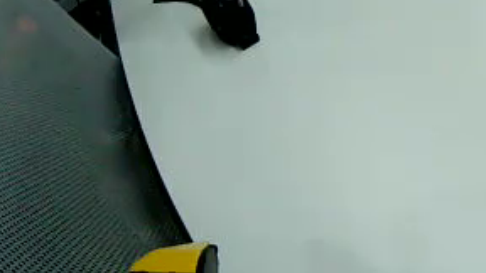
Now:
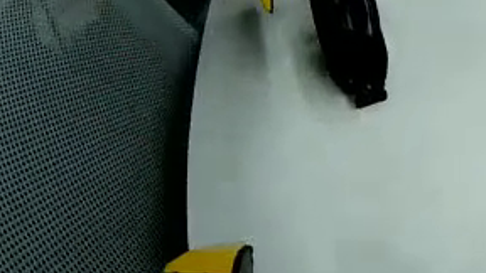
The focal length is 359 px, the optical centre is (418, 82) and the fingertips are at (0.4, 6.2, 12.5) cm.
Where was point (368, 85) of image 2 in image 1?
[246, 35]
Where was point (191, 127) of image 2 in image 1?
[140, 120]
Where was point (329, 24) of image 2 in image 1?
[213, 4]
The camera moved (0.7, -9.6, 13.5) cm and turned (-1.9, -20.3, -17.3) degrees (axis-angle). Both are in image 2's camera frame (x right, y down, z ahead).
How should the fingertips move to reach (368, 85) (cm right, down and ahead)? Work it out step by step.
In image 1: (246, 35)
Lens distortion: too large to triangulate
Depth by eye ≈ 25.3 cm
Right of the camera = (x - centre x) · depth / focal length = (368 - 418) · 25.3 / 359 = -3.5 cm
Down from the camera = (y - centre y) · depth / focal length = (85 - 82) · 25.3 / 359 = 0.2 cm
From the fingertips = (right, down, depth) - fingertips = (-3.5, 0.2, 25.3) - (0.4, 6.2, 12.5) = (-3.9, -6.0, 12.8) cm
Between the fingers? no
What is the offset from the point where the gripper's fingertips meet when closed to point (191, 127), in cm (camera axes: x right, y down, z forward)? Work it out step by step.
In image 1: (140, 120)
Lens distortion: too large to triangulate
Depth by eye ≈ 24.6 cm
Right of the camera ≈ -18.3 cm
Down from the camera ≈ 3.6 cm
From the fingertips = (right, down, depth) - fingertips = (-18.3, 3.6, 24.6) - (0.4, 6.2, 12.5) = (-18.7, -2.6, 12.1) cm
Between the fingers? no
